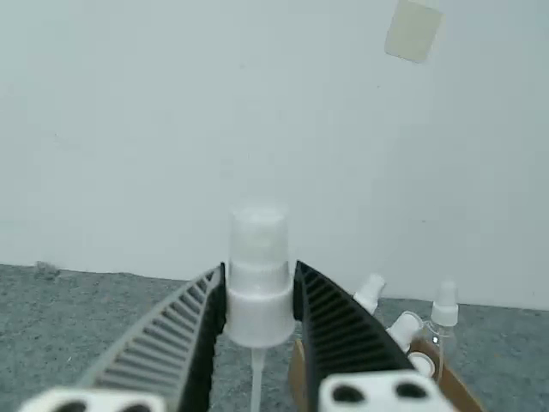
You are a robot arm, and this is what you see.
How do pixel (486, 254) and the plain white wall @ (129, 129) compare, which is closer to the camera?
The plain white wall @ (129, 129).
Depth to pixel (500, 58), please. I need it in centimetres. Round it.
48 cm.
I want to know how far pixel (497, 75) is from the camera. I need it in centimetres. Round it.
49 cm.
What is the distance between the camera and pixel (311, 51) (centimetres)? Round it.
47 cm.
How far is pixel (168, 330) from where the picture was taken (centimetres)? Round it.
9 cm.
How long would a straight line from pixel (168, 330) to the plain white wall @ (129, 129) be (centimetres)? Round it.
43 cm.
